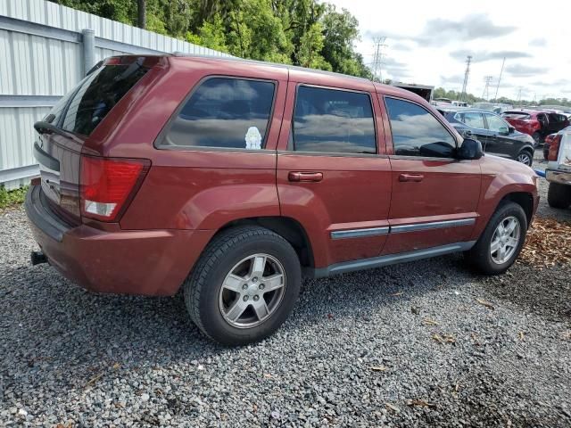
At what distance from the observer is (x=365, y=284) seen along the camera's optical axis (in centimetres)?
436

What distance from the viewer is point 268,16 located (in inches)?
936

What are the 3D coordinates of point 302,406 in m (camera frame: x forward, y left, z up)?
(2.62, -0.10, -1.10)

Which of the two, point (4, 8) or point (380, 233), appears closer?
point (380, 233)

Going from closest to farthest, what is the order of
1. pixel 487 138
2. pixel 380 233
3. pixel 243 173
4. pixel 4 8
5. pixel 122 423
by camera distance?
pixel 122 423, pixel 243 173, pixel 380 233, pixel 4 8, pixel 487 138

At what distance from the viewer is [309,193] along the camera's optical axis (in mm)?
3174

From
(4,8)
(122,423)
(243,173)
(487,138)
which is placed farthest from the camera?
(487,138)

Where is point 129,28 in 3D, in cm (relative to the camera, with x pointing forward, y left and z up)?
(770, 261, 310)

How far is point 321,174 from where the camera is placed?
3215 millimetres

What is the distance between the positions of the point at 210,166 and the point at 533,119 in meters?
22.2

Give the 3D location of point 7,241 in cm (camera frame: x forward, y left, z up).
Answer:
(462, 279, -27)

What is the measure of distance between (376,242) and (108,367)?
215cm

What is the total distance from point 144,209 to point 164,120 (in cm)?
53

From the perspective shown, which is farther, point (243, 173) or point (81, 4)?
point (81, 4)

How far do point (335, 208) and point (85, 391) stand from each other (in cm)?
197

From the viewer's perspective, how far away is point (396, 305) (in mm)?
4000

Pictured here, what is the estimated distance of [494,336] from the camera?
11.8 ft

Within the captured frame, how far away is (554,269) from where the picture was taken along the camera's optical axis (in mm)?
5199

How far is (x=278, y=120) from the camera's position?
309cm

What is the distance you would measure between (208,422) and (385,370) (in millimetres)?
1218

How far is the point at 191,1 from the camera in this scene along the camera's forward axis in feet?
78.0

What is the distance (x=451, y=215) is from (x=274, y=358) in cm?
217

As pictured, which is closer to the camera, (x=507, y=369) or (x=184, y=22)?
(x=507, y=369)
